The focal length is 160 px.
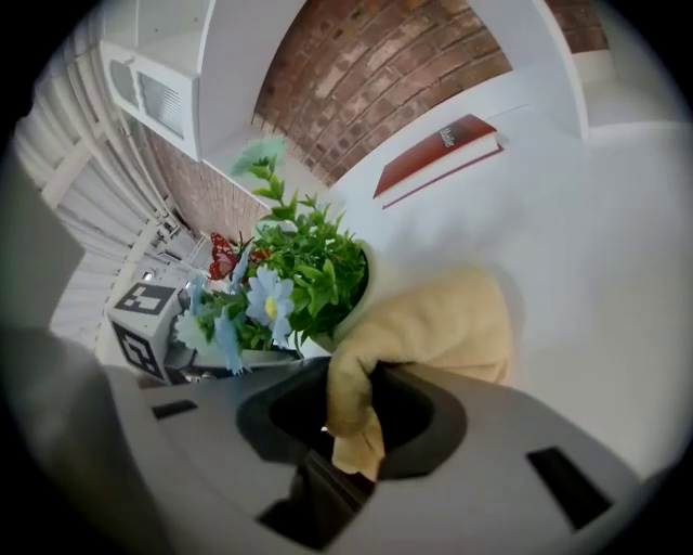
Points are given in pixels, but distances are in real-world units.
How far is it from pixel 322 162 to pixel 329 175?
0.068 m

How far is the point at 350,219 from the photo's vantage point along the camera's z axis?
47.6cm

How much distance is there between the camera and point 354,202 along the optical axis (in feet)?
1.798

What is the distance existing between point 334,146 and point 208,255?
126.11 inches

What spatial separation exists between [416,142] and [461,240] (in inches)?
13.82

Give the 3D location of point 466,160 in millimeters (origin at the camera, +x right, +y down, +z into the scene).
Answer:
(192, -192, 205)

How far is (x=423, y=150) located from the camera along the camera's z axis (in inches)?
10.85

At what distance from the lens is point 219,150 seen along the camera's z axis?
0.386 m

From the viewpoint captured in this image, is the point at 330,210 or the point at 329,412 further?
the point at 330,210

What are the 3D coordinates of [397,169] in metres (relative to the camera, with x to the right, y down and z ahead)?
(0.105, -0.239, 0.321)

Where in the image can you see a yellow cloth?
(440, 324)

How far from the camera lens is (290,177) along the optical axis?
54.9 centimetres

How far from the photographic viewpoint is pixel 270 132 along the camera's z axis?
0.533 meters

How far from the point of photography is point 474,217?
0.532 feet

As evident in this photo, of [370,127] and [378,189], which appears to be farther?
[370,127]

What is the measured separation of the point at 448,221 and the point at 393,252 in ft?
0.295

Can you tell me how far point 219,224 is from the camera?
1789 millimetres

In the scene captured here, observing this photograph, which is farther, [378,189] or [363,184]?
[363,184]
